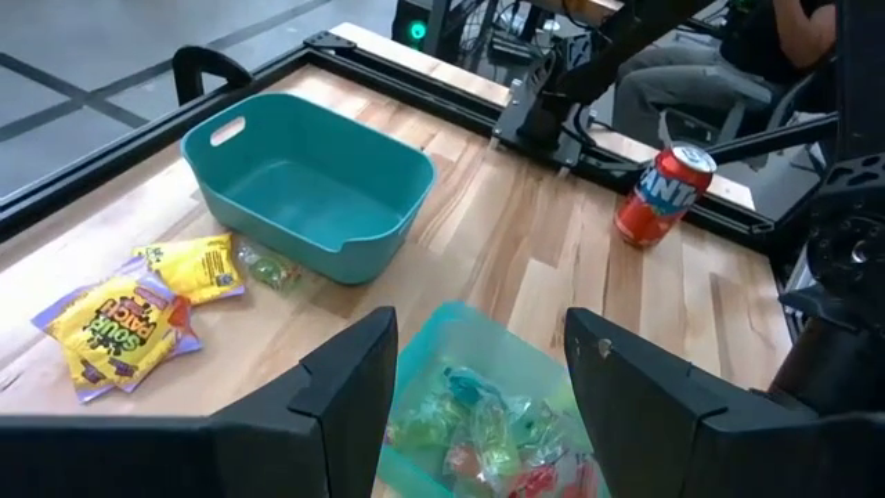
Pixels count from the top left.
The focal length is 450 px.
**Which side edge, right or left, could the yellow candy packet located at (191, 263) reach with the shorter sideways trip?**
left

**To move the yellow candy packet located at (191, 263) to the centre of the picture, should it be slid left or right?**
right

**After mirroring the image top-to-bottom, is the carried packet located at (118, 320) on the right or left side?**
left

